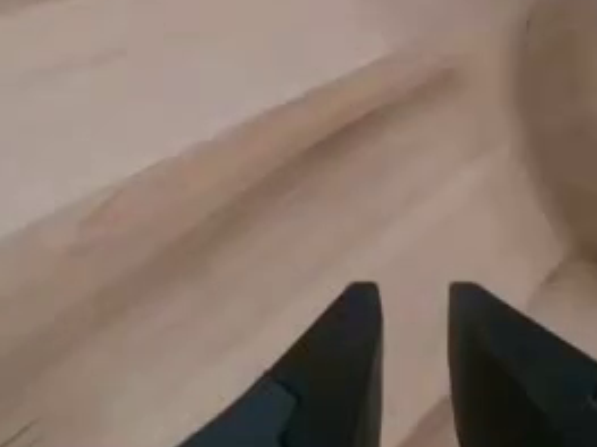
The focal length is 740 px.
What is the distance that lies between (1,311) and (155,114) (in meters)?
0.06

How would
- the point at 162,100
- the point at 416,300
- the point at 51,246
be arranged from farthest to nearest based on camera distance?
the point at 416,300 → the point at 162,100 → the point at 51,246

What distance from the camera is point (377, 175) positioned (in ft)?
0.77

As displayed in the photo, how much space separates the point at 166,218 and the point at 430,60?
4.95 inches

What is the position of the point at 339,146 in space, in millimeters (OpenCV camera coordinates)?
(13, -24, 227)

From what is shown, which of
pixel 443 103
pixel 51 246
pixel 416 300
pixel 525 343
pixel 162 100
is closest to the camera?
pixel 525 343

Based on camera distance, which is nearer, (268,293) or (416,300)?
(268,293)

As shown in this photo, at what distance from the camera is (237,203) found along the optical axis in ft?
0.66

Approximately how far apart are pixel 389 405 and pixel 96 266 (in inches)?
3.62

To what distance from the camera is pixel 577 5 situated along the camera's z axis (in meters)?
0.28

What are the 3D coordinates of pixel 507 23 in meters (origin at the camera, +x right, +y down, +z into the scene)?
(0.088, -0.084, 0.301)

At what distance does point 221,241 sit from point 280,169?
0.03 meters

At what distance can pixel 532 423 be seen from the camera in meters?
0.07

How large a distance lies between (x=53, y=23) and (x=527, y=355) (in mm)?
148

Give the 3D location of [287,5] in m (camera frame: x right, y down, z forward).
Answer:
(-0.003, -0.069, 0.230)

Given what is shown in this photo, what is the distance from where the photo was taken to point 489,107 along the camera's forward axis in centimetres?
27.7

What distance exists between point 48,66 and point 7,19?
0.01 metres

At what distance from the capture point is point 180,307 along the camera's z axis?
183mm

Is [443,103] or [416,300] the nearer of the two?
[416,300]

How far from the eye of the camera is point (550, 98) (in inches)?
10.68

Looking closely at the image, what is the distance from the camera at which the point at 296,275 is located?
0.672 ft

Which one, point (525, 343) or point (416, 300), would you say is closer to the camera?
point (525, 343)

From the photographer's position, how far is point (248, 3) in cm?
22.1
